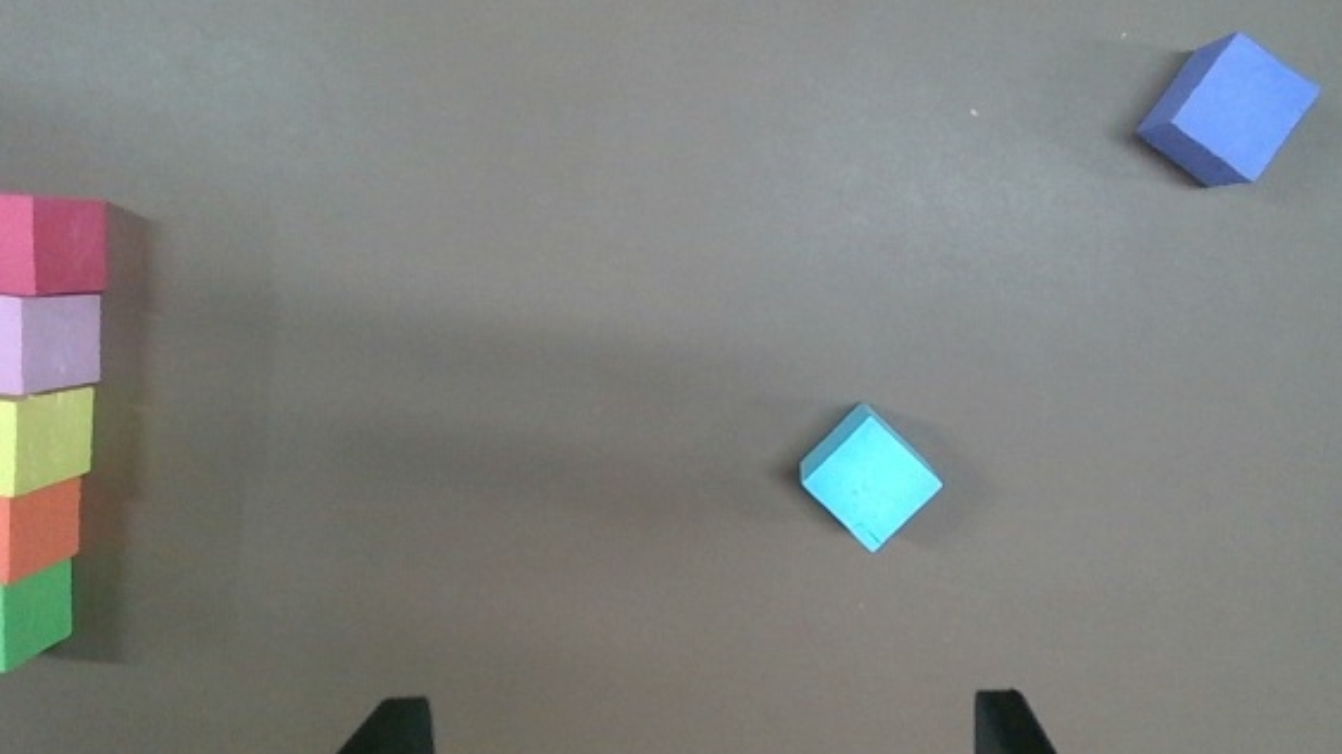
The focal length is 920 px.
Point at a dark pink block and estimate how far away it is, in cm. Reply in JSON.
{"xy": [51, 234], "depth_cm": 54.9}
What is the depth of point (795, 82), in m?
0.574
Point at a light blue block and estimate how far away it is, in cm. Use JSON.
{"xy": [864, 472], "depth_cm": 54.9}
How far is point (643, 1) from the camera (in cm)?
56.9
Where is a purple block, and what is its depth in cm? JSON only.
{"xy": [51, 331], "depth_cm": 56.7}
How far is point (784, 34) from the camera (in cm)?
57.0
